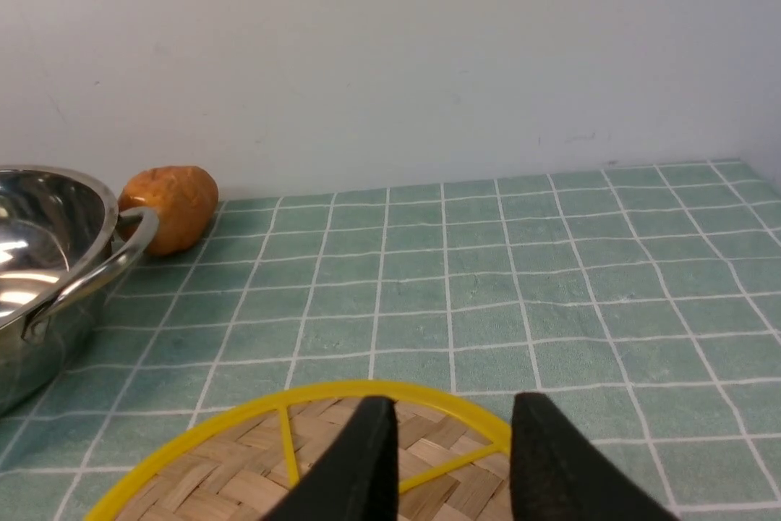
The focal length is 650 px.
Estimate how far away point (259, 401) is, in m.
0.326
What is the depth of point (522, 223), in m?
0.463
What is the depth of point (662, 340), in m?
0.348
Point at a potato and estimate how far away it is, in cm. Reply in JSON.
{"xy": [170, 199], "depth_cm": 43.7}
